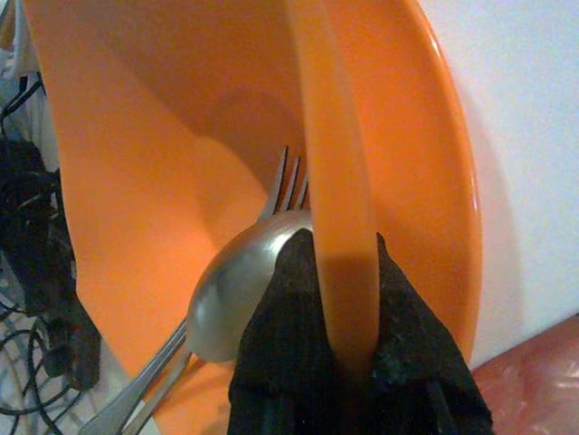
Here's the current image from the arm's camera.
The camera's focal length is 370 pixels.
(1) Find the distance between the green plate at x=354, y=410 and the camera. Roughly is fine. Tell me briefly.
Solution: I can't find the green plate in this picture.
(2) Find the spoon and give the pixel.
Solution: x=230, y=294
